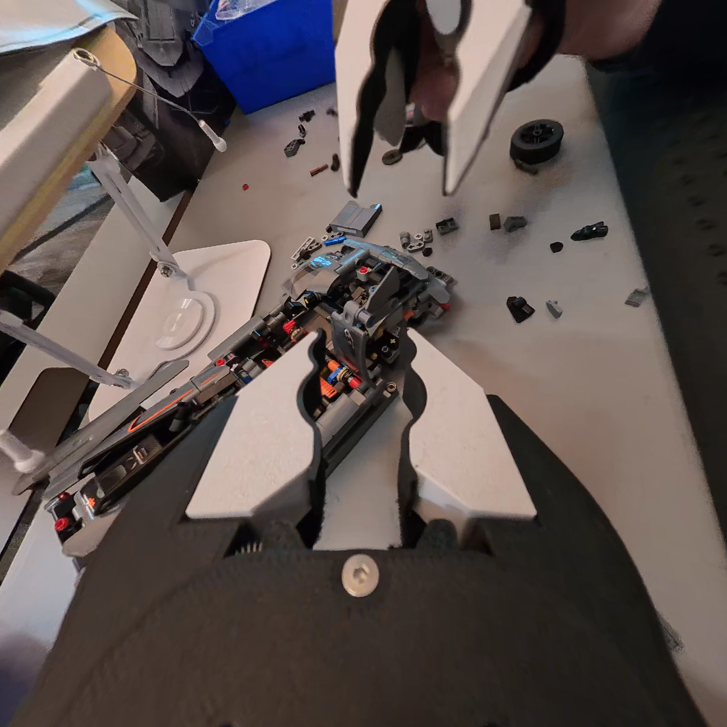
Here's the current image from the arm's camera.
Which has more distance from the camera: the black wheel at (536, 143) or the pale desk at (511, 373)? the black wheel
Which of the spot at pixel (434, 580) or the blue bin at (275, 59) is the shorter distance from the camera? the spot at pixel (434, 580)
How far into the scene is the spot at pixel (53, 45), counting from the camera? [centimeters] 20.1 centimeters
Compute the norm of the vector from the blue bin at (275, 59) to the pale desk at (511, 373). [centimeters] 54.9 centimeters
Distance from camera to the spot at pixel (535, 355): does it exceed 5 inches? yes
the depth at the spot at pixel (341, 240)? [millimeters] 313 millimeters
